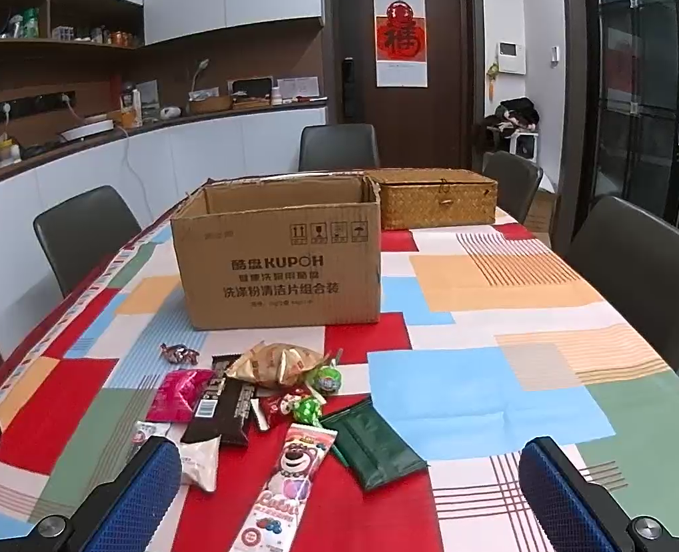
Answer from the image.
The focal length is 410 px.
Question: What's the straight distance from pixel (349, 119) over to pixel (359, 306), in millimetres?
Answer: 2371 mm.

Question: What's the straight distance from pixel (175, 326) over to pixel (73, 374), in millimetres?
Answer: 154 mm.

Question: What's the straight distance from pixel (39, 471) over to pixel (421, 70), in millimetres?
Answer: 2784 mm.

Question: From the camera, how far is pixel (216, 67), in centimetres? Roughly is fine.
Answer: 225 cm.

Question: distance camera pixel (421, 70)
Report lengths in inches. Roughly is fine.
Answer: 96 in.

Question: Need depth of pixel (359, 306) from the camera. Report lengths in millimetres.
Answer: 479 mm.

